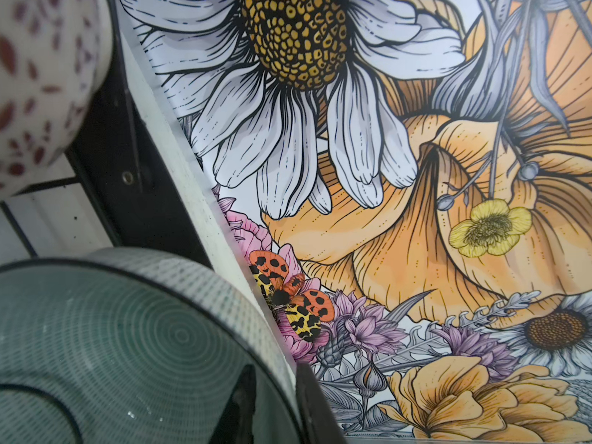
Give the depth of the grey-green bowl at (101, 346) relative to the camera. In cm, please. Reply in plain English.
The distance between the lens and the grey-green bowl at (101, 346) is 9.5 centimetres.
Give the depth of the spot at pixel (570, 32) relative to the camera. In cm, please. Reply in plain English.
The distance between the lens and the spot at pixel (570, 32) is 20.0 centimetres.
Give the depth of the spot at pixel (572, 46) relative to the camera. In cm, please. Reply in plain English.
The distance between the lens and the spot at pixel (572, 46) is 20.2 centimetres.
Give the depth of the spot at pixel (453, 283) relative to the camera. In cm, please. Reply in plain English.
The distance between the lens and the spot at pixel (453, 283) is 28.6 centimetres.
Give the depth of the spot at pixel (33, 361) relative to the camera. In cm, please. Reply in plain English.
The distance between the lens and the spot at pixel (33, 361) is 7.8 centimetres.
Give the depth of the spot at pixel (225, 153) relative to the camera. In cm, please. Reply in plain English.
The distance between the lens and the spot at pixel (225, 153) is 27.0 centimetres.
